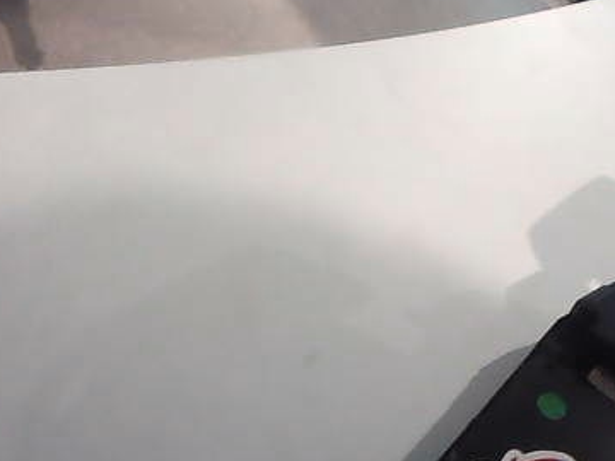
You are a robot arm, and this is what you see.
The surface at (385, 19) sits 175.5 cm from the camera.
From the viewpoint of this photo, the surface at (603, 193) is 38.7 cm away.
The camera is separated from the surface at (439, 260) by 33.9 cm.
